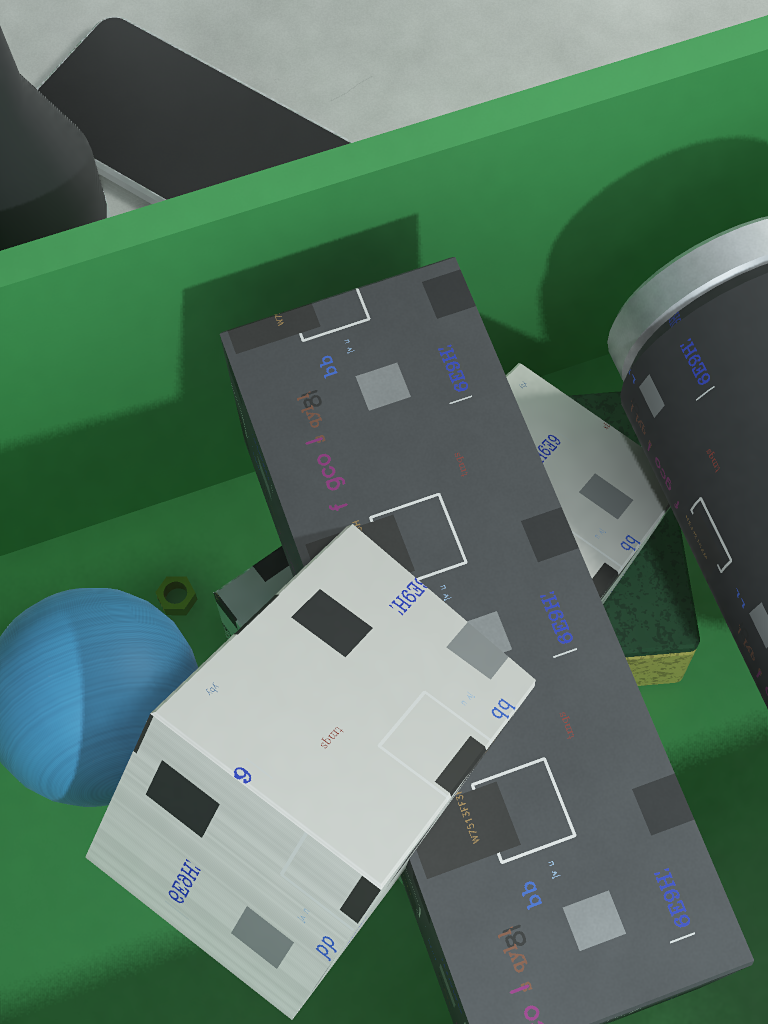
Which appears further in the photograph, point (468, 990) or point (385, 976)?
point (385, 976)

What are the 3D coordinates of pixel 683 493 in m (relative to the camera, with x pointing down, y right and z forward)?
(-0.005, 0.086, 0.474)

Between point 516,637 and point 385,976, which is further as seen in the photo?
point 385,976

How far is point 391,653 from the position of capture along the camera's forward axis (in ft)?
1.382

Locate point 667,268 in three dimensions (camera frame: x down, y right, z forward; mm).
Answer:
(-70, 82, 477)

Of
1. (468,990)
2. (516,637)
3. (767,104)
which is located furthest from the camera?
(767,104)

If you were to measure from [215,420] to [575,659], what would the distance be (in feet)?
0.650

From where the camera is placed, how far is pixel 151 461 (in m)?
0.594

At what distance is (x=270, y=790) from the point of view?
0.377 meters

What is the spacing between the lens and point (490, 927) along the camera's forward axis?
0.412 meters

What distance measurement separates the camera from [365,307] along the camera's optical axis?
18.60 inches

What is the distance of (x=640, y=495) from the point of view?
50.7cm

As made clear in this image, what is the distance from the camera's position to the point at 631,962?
1.341 feet

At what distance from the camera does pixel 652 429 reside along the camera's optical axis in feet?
1.582

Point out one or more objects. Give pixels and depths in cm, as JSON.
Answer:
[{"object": "nut", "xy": [172, 585], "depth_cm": 60.8}, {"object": "ball", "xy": [84, 689], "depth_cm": 42.4}]

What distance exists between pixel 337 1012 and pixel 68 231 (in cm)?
26.9

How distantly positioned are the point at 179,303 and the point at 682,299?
154mm

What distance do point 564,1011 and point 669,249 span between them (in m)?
0.292
